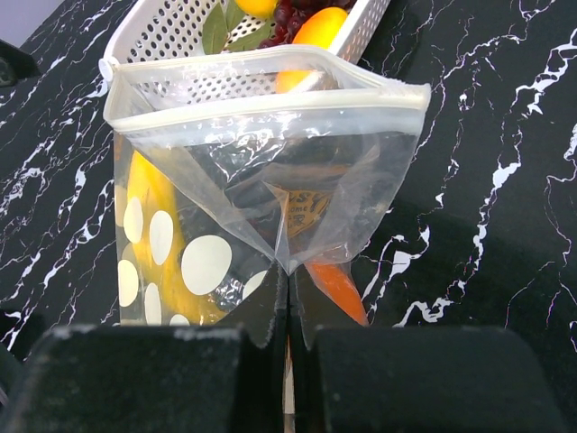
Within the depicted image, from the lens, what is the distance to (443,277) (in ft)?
0.864

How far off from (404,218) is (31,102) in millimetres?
536

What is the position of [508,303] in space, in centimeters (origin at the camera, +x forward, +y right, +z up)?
(24.5, 15.2, -5.8)

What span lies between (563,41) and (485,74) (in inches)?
2.79

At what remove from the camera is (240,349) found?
37 mm

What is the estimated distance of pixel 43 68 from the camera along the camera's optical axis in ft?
1.723

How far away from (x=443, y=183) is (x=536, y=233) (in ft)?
0.251

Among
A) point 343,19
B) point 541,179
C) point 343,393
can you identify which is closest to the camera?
point 343,393

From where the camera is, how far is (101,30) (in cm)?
52.4

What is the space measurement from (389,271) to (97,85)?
449 millimetres

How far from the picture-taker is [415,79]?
0.340 metres

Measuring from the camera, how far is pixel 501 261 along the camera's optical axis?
25.7cm

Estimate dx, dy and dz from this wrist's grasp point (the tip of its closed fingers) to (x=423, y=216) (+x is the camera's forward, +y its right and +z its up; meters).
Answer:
(0.137, 0.108, 0.023)

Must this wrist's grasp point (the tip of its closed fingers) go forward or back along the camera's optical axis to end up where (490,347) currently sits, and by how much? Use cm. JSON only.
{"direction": "back", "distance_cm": 11.7}

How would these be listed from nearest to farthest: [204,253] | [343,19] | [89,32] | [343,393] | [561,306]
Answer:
1. [343,393]
2. [204,253]
3. [561,306]
4. [343,19]
5. [89,32]

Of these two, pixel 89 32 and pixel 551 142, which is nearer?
pixel 551 142

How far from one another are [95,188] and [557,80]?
469 millimetres

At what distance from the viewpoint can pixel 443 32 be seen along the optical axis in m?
0.354

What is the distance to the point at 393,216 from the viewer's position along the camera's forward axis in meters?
0.292

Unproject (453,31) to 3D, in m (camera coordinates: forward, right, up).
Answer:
(0.351, 0.162, 0.190)

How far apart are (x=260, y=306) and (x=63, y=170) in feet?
1.421

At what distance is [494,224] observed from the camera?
269 millimetres

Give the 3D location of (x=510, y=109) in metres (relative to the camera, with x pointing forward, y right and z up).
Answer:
(0.302, 0.189, 0.096)

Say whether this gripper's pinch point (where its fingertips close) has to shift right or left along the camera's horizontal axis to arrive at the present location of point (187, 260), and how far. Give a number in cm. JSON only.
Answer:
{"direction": "left", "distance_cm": 5.0}

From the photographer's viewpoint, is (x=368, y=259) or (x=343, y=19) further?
(x=343, y=19)

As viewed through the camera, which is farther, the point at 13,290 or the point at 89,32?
the point at 89,32

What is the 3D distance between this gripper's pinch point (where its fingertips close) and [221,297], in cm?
3.6
